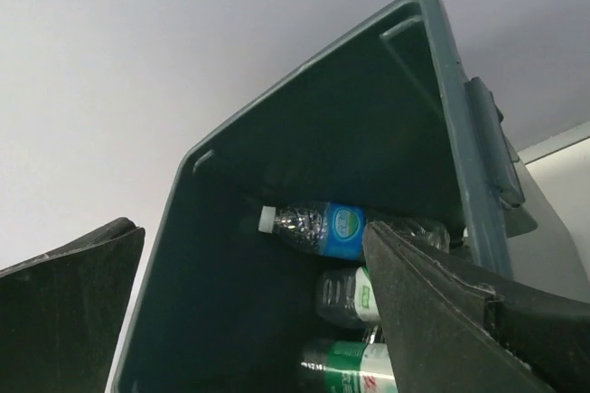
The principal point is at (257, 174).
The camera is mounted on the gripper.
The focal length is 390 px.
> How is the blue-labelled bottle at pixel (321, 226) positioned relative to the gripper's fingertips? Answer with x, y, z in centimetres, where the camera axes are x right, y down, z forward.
(7.7, 4.3, 31.0)
